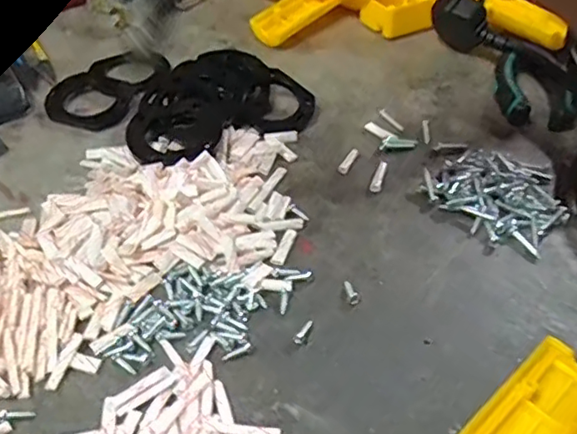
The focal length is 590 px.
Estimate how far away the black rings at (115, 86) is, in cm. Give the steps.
Opposite edges: (54, 121), (167, 59)
True size ≈ 9.1 cm
Apparent size = sqrt((167 - 54)^2 + (121 - 59)^2) = 129 px
Distance = focal length * true size / apparent size = 590 * 9.1 / 129 = 41.6 cm
